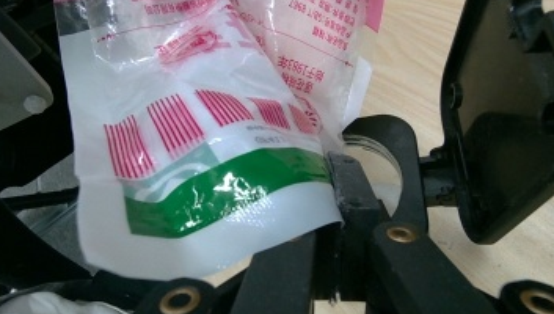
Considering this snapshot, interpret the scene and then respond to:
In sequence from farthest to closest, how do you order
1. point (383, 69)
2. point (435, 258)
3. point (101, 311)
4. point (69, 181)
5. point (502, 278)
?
1. point (69, 181)
2. point (101, 311)
3. point (383, 69)
4. point (502, 278)
5. point (435, 258)

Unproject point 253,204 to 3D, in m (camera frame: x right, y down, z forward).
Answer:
(-0.005, 0.011, 0.076)

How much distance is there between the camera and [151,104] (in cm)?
9.1

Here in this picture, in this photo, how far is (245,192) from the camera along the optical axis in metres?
0.077

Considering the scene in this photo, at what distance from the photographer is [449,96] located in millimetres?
136

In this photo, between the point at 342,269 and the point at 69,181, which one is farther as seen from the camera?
the point at 69,181

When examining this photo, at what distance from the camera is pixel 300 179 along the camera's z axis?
0.080 m

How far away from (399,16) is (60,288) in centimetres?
44.1

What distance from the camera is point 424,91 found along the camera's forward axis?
260 millimetres

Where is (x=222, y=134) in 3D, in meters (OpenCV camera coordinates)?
(-0.013, -0.005, 0.082)

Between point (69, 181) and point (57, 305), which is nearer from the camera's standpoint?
point (57, 305)

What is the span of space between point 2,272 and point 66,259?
65mm

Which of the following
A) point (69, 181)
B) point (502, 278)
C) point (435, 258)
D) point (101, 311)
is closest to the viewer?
point (435, 258)

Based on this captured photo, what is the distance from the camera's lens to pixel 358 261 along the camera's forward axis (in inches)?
3.13

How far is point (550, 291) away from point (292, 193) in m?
0.051

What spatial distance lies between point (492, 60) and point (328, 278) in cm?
8.0

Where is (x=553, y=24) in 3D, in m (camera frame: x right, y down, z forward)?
(0.056, -0.027, 0.066)

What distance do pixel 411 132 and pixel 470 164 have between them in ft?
0.122

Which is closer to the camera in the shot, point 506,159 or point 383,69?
point 506,159

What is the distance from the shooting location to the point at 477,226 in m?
0.109

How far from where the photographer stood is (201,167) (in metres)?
0.080

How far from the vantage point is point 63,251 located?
4.036 ft

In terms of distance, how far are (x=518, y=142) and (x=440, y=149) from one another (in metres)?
0.057
